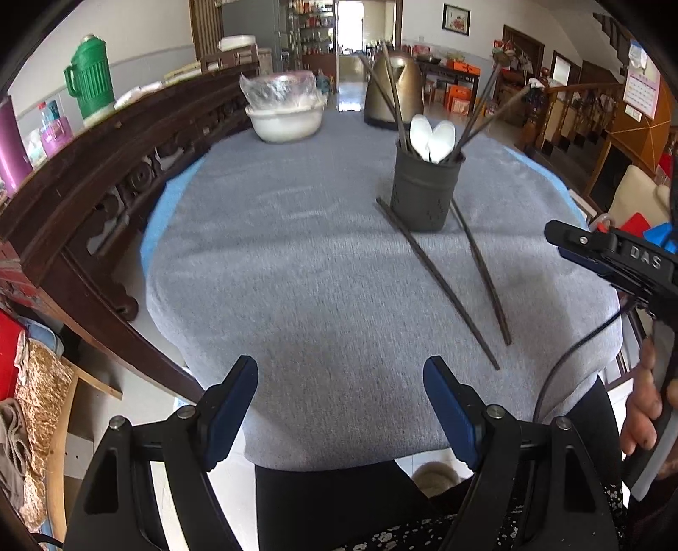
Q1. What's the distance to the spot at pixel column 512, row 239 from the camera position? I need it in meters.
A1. 0.303m

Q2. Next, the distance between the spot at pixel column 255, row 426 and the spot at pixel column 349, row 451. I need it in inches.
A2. 3.0in

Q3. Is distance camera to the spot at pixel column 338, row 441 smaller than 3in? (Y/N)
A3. N

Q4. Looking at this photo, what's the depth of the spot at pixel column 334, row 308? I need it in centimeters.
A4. 24.0cm

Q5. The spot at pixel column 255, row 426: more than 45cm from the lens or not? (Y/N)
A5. N

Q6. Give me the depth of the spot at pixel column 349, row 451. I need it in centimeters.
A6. 16.8cm

